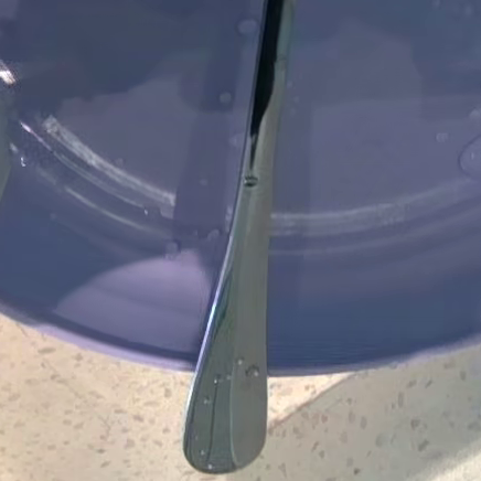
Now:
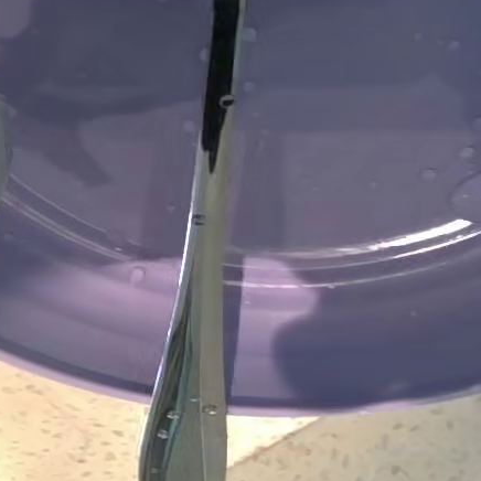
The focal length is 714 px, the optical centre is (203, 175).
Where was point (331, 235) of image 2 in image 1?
[355, 198]
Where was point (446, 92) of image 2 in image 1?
[459, 56]
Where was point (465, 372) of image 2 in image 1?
out of view
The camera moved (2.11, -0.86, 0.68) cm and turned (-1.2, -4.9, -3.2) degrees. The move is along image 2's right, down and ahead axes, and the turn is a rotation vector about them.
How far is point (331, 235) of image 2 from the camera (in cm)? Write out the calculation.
Match in image 1: (355, 198)
Lens distortion: small
With the camera's turn undone = (355, 198) rotated by (1.2, 4.9, 3.2) degrees = (419, 194)
Parallax in x = 419 - 331 = 88 px
Pixels from centre = 419 - 203 = 216 px
Depth = (focal length * move right - pixels from centre * move ahead) / parallax = (714 * 2.11 - 216 * 0.68) / 88 = (1506.54 - 146.88) / 88 = 1359.66 / 88 = 15.5 cm
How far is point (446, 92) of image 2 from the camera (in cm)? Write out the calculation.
Match in image 1: (459, 56)
Lens distortion: small
With the camera's turn undone = (459, 56) rotated by (1.2, 4.9, 3.2) degrees = (538, 53)
Parallax in x = 538 - 446 = 92 px
Pixels from centre = 538 - 203 = 335 px
Depth = (focal length * move right - pixels from centre * move ahead) / parallax = (714 * 2.11 - 335 * 0.68) / 92 = (1506.54 - 227.8) / 92 = 1278.74 / 92 = 13.9 cm
